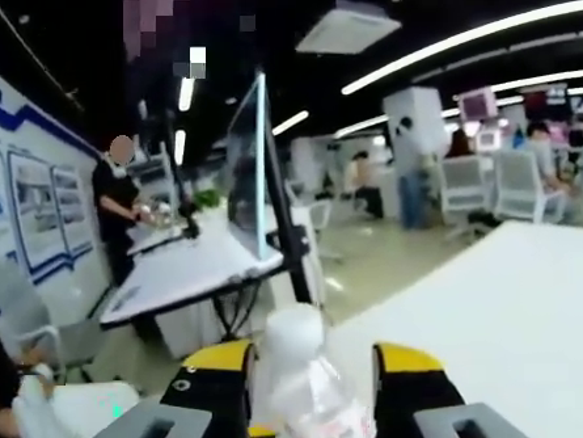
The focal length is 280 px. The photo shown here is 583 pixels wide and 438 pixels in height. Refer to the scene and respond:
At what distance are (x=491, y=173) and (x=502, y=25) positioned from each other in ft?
8.153

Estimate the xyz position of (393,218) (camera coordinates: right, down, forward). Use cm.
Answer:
(155.2, -1.2, 404.1)

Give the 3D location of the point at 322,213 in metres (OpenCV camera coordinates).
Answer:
(0.309, -0.058, 2.723)

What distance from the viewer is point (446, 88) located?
13.669 ft

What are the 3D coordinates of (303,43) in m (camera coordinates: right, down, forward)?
(0.107, -2.029, 2.769)

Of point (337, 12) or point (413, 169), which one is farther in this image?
point (413, 169)

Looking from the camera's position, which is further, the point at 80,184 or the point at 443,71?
the point at 443,71

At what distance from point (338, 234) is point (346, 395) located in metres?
3.965

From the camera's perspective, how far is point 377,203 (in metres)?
4.215

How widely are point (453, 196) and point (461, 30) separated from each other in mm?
2450

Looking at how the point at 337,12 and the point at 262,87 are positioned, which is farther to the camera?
the point at 337,12

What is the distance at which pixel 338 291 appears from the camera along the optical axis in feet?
7.416

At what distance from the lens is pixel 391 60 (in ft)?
12.223

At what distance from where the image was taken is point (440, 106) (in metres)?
4.207

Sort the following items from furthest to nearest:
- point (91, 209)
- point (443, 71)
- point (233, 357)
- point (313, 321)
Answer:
point (443, 71) > point (91, 209) > point (313, 321) > point (233, 357)

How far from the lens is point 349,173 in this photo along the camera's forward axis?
4390mm

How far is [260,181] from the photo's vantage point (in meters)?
0.342

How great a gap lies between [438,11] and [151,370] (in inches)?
177.84

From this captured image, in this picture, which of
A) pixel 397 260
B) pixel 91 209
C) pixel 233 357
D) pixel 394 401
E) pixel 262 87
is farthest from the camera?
pixel 91 209

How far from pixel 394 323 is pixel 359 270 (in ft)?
7.568

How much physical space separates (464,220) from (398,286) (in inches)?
51.76

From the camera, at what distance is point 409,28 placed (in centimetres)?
280.7

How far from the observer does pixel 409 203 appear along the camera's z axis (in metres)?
3.371
